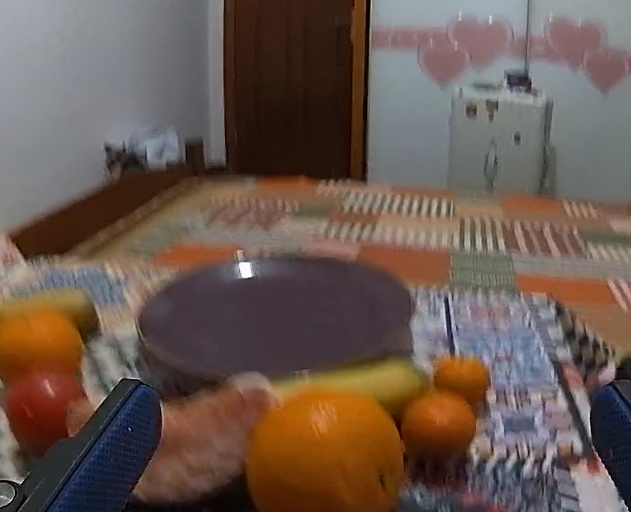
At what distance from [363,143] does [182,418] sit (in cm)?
214.8

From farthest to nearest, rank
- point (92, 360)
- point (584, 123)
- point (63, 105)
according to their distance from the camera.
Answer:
point (584, 123)
point (63, 105)
point (92, 360)

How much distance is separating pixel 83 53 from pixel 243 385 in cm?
202.0

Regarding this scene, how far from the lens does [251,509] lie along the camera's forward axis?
0.21 metres

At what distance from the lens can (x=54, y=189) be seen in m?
1.76

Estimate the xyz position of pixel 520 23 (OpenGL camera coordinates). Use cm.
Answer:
(85.5, 100.2, -189.9)

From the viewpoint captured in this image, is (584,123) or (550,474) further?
(584,123)

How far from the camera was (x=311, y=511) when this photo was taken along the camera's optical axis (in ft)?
0.57

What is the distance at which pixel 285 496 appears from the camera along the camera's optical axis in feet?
0.58

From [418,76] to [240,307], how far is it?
197.4 cm

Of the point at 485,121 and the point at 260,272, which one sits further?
the point at 485,121

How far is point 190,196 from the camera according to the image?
4.617ft

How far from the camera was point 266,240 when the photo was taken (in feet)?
3.57

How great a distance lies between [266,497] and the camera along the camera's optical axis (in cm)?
18.2

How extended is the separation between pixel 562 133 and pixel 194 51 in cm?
202.5

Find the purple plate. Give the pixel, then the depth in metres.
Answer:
(275, 330), 0.358 metres

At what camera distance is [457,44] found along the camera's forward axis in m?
2.01

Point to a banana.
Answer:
(369,381)

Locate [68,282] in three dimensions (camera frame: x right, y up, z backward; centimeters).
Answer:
(-24.6, -2.7, -46.4)
